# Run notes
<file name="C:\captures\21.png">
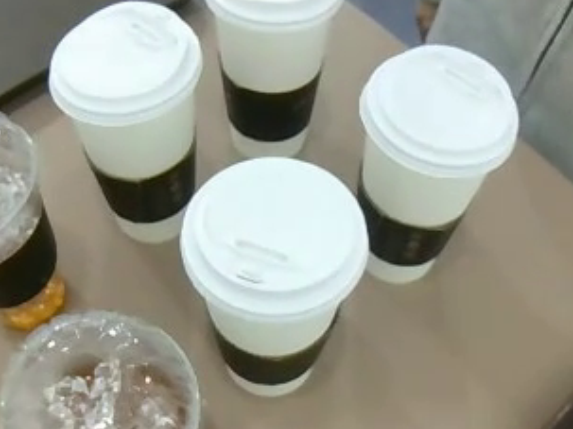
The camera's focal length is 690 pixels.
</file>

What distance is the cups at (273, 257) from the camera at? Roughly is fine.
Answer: 31 cm.
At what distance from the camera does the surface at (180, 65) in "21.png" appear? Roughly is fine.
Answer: About 38 cm from the camera.
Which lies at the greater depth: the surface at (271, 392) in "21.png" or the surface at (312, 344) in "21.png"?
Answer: The surface at (271, 392) in "21.png" is further.
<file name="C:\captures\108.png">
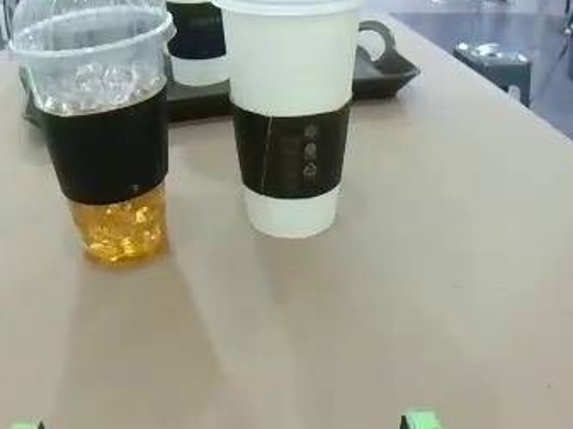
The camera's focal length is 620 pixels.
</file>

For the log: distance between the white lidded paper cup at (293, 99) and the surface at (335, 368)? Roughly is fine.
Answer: My estimate is 15 cm.
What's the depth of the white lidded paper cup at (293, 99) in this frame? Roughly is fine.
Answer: About 34 cm.
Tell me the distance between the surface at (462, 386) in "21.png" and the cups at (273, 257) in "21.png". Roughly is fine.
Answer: It's about 21 cm.
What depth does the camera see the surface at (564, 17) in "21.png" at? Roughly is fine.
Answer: It's 54 cm away.
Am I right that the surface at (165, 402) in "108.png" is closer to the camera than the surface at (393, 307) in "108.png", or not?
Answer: Yes.
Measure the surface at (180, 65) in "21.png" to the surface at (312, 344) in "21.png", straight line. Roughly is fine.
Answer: Straight line: 17 cm.
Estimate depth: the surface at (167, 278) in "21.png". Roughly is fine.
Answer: The surface at (167, 278) in "21.png" sits about 49 cm away.
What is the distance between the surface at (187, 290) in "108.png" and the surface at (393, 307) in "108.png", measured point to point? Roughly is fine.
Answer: Roughly 12 cm in a straight line.
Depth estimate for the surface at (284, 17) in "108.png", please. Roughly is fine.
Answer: Around 31 cm.
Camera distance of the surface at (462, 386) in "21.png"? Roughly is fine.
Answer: 45 cm or so.
